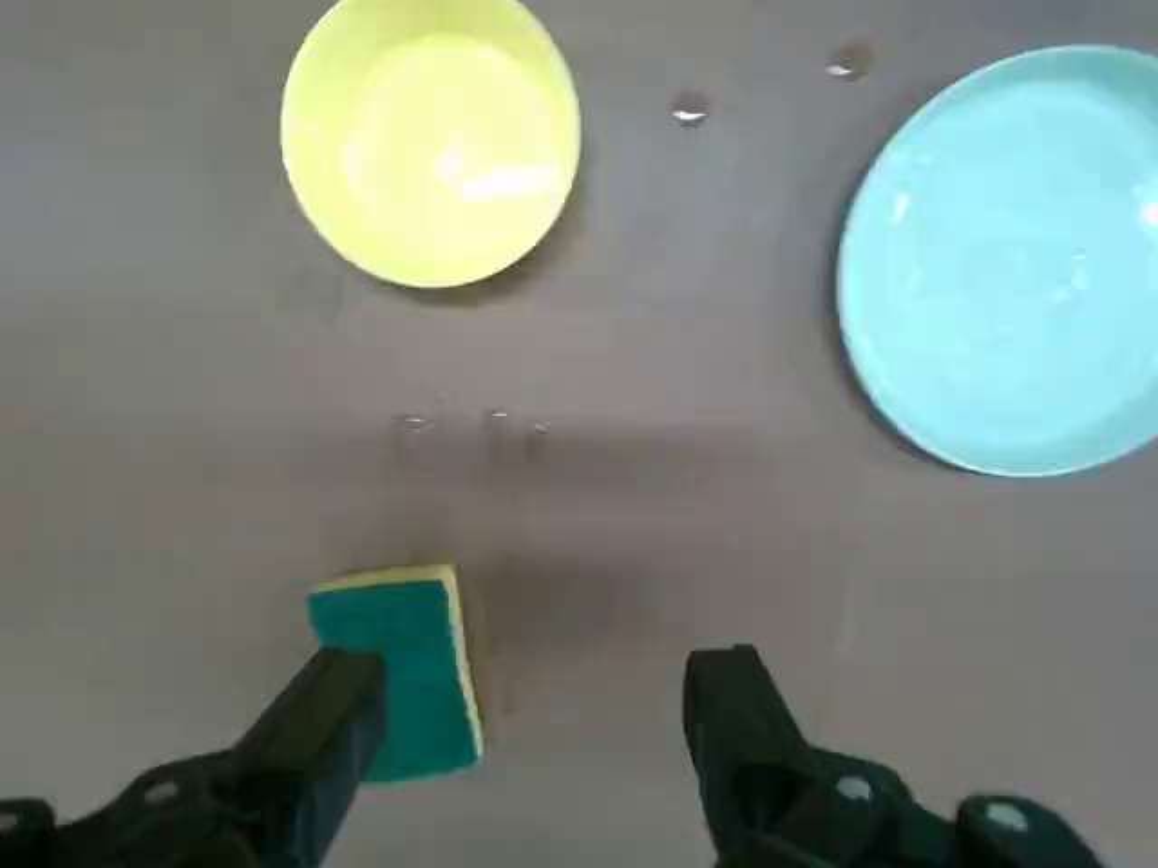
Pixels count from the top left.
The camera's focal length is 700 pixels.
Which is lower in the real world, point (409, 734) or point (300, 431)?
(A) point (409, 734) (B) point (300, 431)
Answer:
B
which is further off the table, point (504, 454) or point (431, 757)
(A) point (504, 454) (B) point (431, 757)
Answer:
B
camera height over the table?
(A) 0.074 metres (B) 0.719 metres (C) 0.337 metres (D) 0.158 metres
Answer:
C
